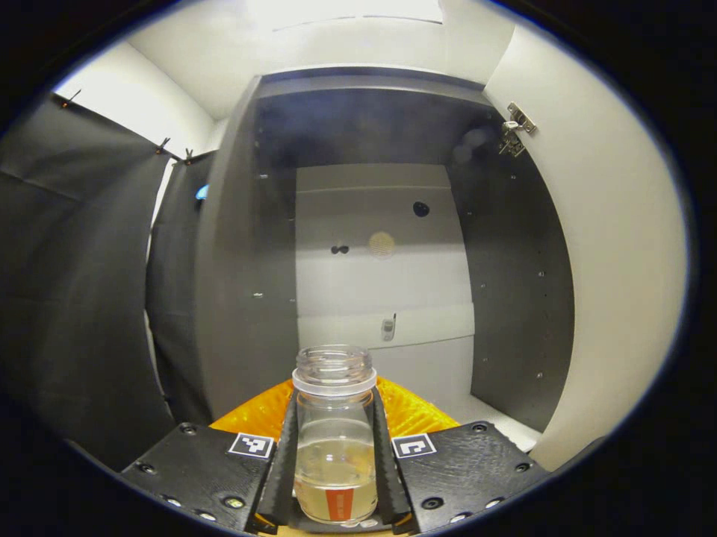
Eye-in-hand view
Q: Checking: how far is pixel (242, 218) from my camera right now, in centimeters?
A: 21.9 cm.
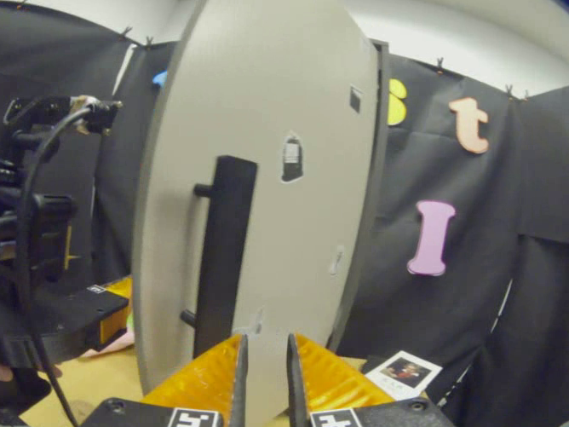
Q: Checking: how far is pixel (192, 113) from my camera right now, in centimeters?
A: 15.5 cm.
